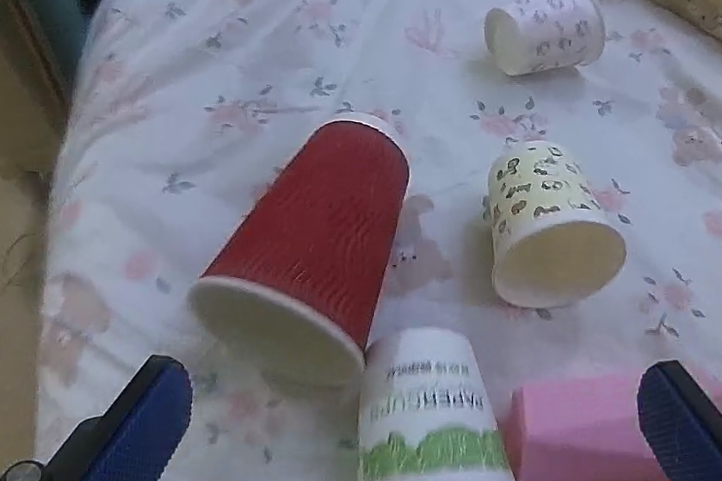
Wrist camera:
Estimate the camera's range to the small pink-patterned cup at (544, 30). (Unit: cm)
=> It's roughly 35.3 cm from the lens.
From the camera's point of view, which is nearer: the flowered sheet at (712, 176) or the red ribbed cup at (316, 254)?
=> The closer one is the red ribbed cup.
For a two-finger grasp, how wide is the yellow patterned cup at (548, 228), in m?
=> Roughly 0.061 m.
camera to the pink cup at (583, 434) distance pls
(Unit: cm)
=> Depth: 20.0 cm.
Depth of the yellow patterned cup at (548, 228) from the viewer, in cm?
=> The camera is 23.9 cm from the yellow patterned cup at (548, 228).
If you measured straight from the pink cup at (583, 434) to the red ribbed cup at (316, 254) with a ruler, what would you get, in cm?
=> 13.7 cm
